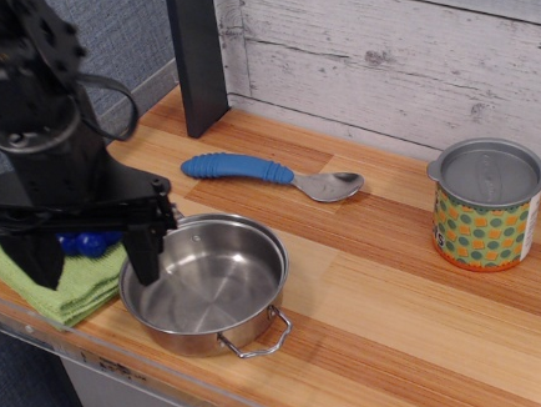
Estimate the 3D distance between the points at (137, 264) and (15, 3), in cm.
15.3
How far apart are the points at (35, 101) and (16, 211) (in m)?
0.09
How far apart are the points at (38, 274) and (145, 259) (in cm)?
6.1
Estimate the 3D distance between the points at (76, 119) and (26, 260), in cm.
9.5
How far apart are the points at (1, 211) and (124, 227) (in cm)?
6.3
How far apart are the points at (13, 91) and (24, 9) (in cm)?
4.0
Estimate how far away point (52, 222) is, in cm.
38.9
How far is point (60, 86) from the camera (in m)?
0.33
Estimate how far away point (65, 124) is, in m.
0.34
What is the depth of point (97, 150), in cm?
38.5
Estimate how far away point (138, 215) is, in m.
0.38
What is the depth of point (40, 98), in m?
0.32
